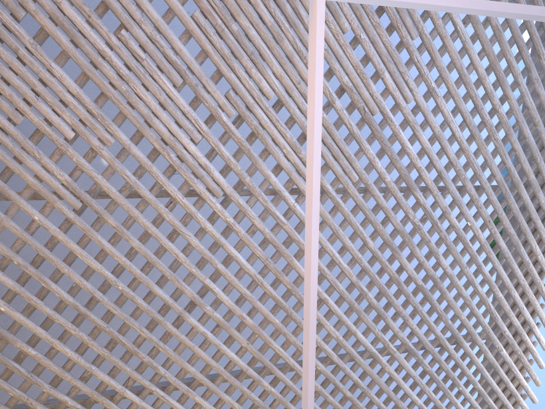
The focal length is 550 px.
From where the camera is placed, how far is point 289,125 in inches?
96.1

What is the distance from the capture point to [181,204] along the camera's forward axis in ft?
7.19

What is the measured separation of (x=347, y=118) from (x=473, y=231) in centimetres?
90

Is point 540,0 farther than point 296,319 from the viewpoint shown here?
Yes

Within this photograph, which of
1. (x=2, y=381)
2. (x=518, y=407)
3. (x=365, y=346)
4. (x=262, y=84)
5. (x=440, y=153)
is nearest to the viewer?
(x=2, y=381)

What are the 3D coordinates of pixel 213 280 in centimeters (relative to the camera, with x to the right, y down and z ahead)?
(-24, 30, 231)

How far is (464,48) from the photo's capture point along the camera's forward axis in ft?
9.06

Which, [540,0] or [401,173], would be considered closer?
[401,173]

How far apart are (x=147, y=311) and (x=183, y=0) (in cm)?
105

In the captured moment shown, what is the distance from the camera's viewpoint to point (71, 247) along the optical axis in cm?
201

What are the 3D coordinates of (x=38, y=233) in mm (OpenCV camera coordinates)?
(-1294, 156, 3181)

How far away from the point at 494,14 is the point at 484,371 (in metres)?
2.73

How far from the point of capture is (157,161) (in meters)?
3.40

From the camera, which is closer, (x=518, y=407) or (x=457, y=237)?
(x=457, y=237)

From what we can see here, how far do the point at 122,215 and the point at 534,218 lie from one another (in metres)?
2.23

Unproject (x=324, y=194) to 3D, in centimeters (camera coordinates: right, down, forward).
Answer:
(22, -3, 253)

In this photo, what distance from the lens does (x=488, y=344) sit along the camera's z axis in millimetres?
3044

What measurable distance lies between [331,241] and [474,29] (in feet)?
3.46

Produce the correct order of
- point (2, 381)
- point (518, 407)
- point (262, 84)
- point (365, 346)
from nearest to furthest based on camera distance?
point (2, 381)
point (262, 84)
point (365, 346)
point (518, 407)

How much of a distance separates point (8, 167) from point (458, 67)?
1.88m

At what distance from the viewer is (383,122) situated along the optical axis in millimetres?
2648

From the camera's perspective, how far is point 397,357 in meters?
2.69

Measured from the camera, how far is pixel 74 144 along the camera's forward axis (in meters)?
3.25
